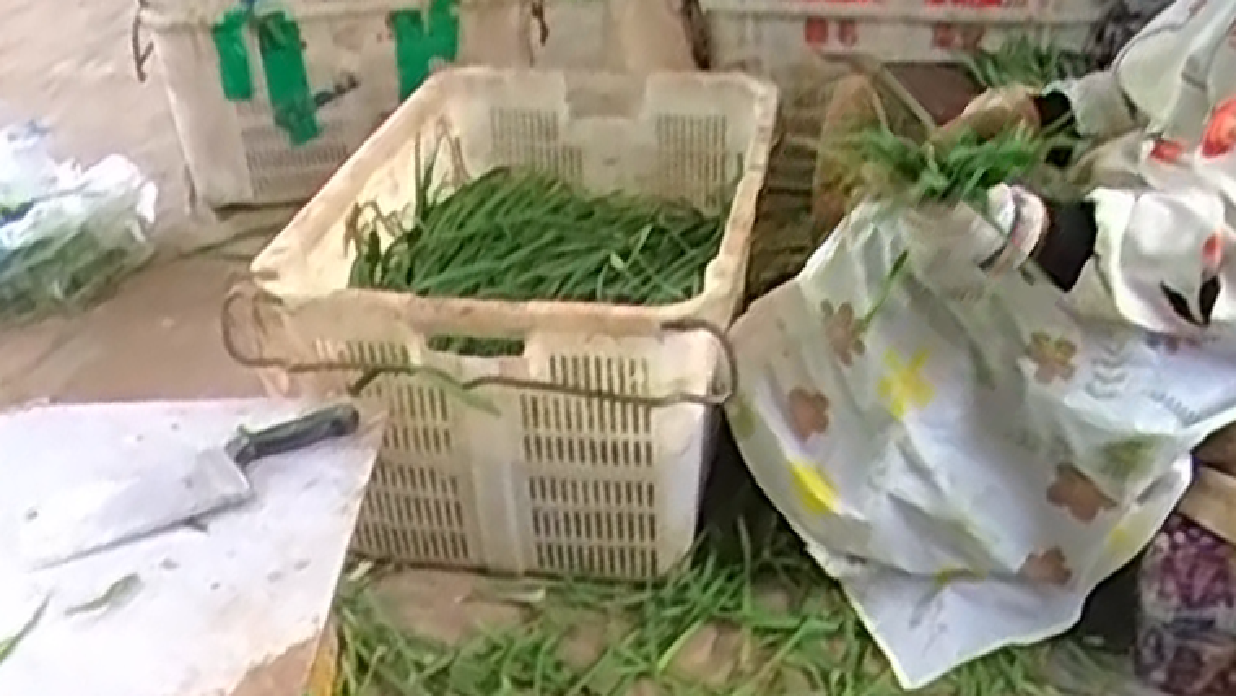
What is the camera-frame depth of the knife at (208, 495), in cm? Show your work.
Opposite edges: (20, 548), (359, 420)
Real span parallel to the image plane ≈ 29.4 cm
Apparent span = √((359 − 20)² + (548 − 420)²) = 362 px
Focal length ≈ 1280 px
Depth = focal length × real span / apparent span = 1280 × 29.4 / 362 = 104.0 cm
